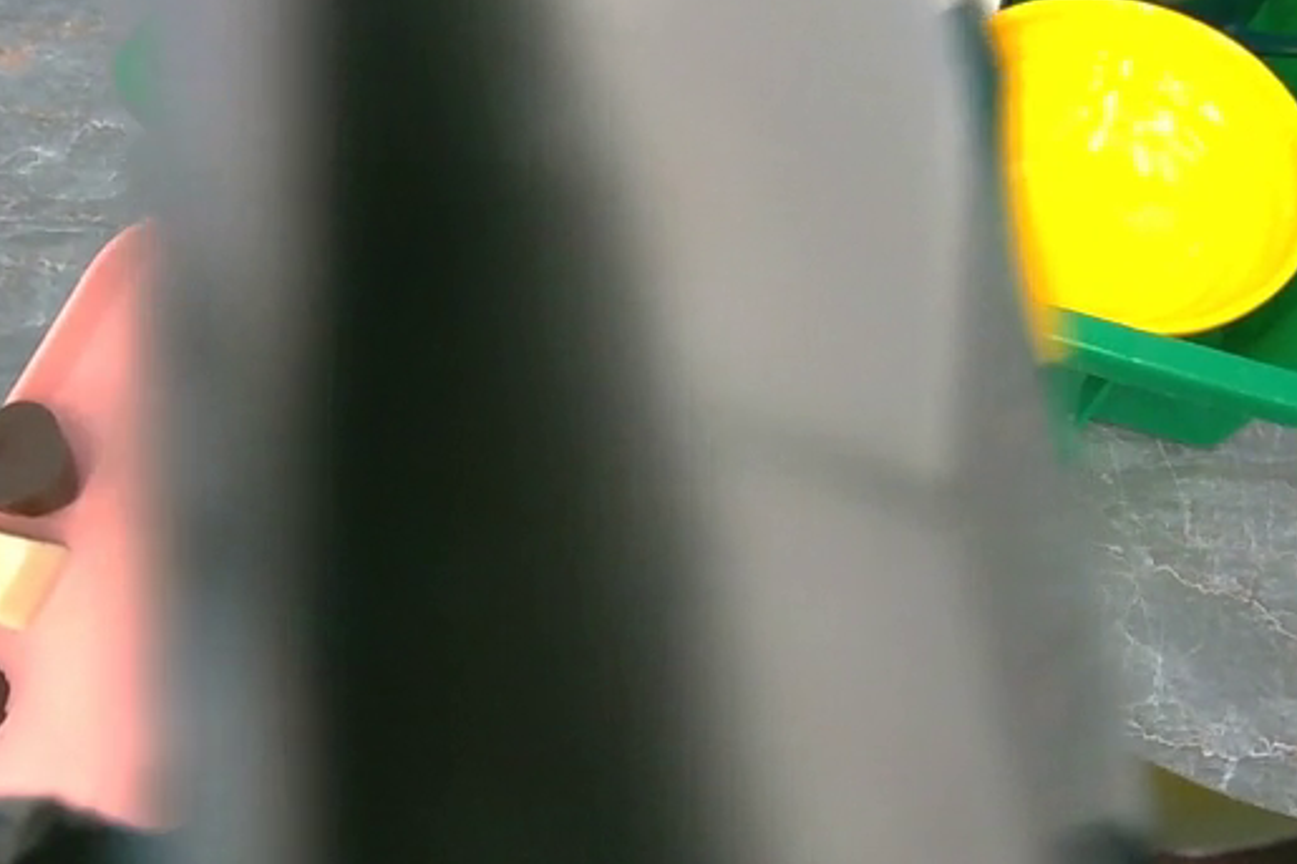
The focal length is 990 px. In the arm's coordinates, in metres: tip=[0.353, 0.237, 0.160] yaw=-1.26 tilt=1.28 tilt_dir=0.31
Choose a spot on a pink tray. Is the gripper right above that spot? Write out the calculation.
Pink tray: pixel (79, 741)
Where the gripper would land: (753, 759)
Gap right in the image ~ -0.191 m
Gap up in the image ~ 0.004 m
Image right, in the arm's axes = (cos(yaw), sin(yaw)) = (cos(-1.26), sin(-1.26)) = (0.306, -0.952)
Image up, in the arm's axes = (-sin(yaw), cos(yaw)) = (0.952, 0.306)
Move = gap right * image right + gap up * image up = -0.191 * (0.306, -0.952) + 0.004 * (0.952, 0.306) = (-0.055, 0.183) m
Target = tip + move = (0.353, 0.237) + (-0.055, 0.183) = (0.298, 0.420) m
Distance to move = sqrt((-0.055)**2 + 0.183**2) = 0.191 m
Lined up (within 0.02 m)? 0.191 >= 0.02, so no
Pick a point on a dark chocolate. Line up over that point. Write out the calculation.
Dark chocolate: pixel (18, 459)
Where the gripper would land: (753, 759)
Gap right in the image ~ -0.216 m
Gap up in the image ~ 0.082 m
Image right, in the arm's axes = (cos(yaw), sin(yaw)) = (cos(-1.26), sin(-1.26)) = (0.306, -0.952)
Image up, in the arm's axes = (-sin(yaw), cos(yaw)) = (0.952, 0.306)
Move = gap right * image right + gap up * image up = -0.216 * (0.306, -0.952) + 0.082 * (0.952, 0.306) = (0.012, 0.231) m
Target = tip + move = (0.353, 0.237) + (0.012, 0.231) = (0.365, 0.468) m
Distance to move = sqrt(0.012**2 + 0.231**2) = 0.231 m
Lined up before moving (within 0.02 m)? 0.231 >= 0.02, so no
